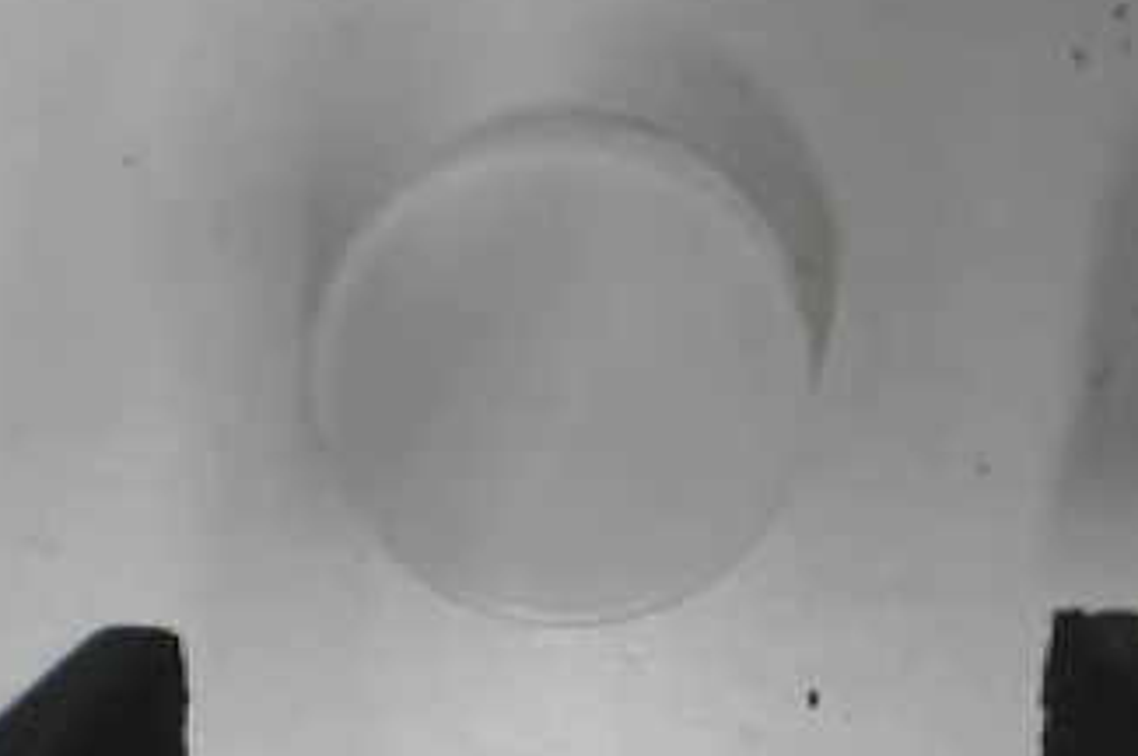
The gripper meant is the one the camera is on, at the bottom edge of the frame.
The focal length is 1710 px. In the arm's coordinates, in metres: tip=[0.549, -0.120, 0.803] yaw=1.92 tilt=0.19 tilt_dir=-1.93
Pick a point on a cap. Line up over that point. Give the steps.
Cap: at (569, 365)
Spot straight below the gripper: (649, 624)
Error right in the image ≈ -0.008 m
Error up in the image ≈ 0.020 m
Image right, in the arm's axes = (cos(yaw), sin(yaw)) = (cos(1.92), sin(1.92)) = (-0.342, 0.940)
Image up, in the arm's axes = (-sin(yaw), cos(yaw)) = (-0.940, -0.342)
Move = error right × image right + error up × image up = -0.008 × (-0.342, 0.940) + 0.020 × (-0.940, -0.342) = (-0.016, -0.014) m
Target = tip + move = (0.549, -0.120) + (-0.016, -0.014) = (0.533, -0.134) m
Length of the move = √((-0.016)² + (-0.014)²) = 0.021 m
Lined up to begin with (within 0.02 m)? 0.021 ≥ 0.02, so no
